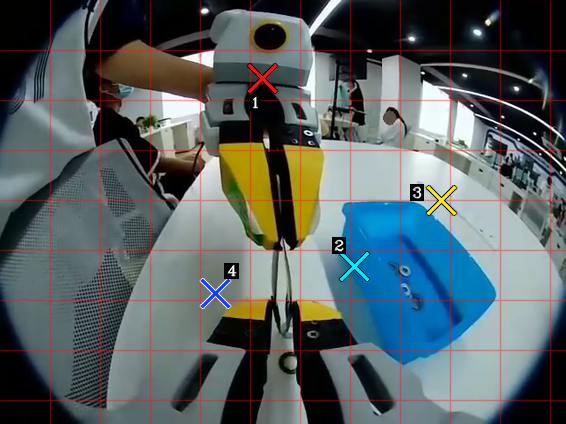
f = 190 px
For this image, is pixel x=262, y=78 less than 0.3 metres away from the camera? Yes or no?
yes
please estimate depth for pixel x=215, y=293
Close to 0.158 metres.
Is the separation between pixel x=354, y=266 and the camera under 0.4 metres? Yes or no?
yes
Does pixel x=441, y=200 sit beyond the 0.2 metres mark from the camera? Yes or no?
yes
